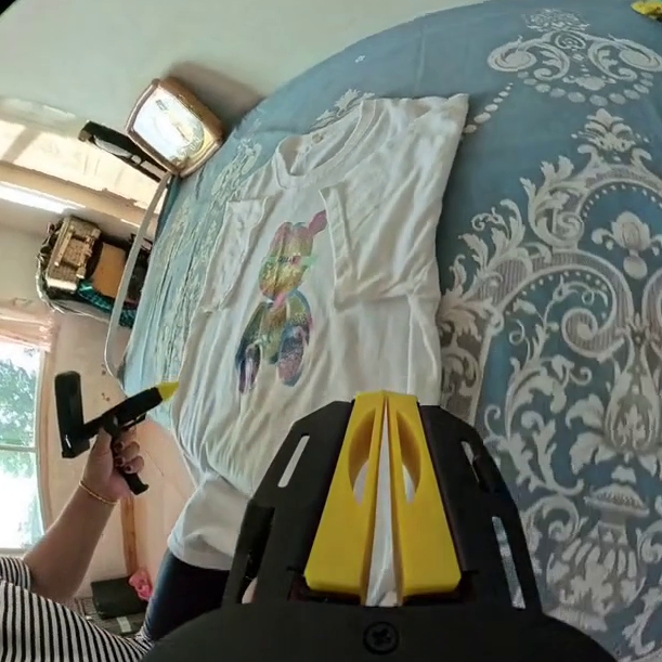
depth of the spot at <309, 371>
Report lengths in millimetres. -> Its depth is about 374 millimetres.
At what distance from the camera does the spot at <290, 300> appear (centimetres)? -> 44.6 centimetres.
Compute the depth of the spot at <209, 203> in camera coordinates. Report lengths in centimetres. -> Close to 91.7 centimetres.
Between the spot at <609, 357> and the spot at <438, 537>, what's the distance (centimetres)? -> It's about 21.6 centimetres.
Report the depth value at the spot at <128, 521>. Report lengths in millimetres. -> 2907 millimetres, roughly.
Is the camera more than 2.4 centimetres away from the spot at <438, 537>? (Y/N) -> Y.
